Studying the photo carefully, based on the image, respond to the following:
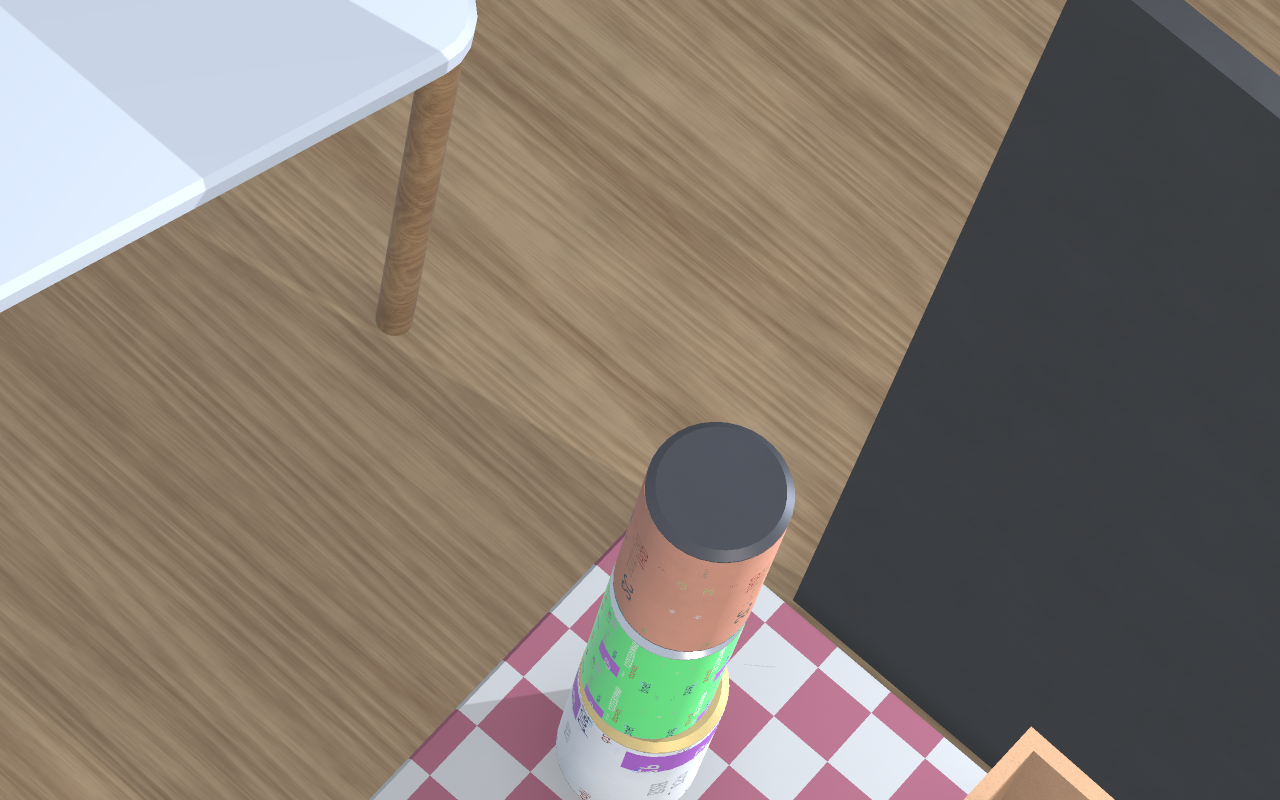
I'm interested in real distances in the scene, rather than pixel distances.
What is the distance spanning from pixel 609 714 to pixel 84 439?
3.666 ft

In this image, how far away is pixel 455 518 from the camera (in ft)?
10.125

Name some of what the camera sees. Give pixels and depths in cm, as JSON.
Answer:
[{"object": "can", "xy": [702, 536], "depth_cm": 182.9}]

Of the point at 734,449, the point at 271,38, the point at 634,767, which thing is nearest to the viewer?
the point at 734,449

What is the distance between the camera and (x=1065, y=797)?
2073 mm

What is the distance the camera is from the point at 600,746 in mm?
2069

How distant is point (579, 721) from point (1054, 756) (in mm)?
232

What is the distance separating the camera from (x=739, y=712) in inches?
85.73

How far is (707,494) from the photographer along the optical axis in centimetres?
183.7

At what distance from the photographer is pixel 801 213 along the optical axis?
10.566 ft

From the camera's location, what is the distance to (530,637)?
2.179 meters

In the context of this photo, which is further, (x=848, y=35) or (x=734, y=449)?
(x=848, y=35)

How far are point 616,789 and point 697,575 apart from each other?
28.8 centimetres

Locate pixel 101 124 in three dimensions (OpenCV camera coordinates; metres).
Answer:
(-0.339, -0.173, 2.664)

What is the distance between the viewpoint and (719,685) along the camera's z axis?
2.064m

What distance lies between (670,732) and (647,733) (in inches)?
0.45

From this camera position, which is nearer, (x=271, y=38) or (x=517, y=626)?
(x=271, y=38)

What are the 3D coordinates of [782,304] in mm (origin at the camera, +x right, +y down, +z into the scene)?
(107, -72, 3188)
